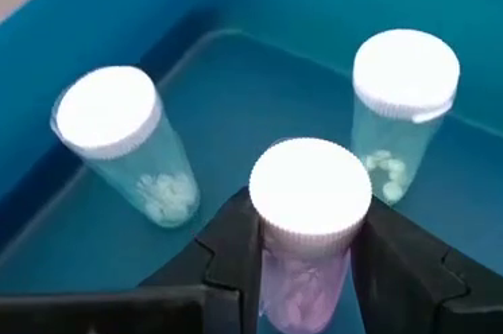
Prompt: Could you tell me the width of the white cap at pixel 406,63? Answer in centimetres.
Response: About 2.6 centimetres

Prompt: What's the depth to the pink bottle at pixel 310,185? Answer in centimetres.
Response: About 9.2 centimetres

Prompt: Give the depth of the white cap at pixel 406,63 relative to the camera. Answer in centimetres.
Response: About 11.2 centimetres

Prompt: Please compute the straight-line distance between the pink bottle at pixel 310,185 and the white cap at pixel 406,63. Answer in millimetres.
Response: About 44 millimetres

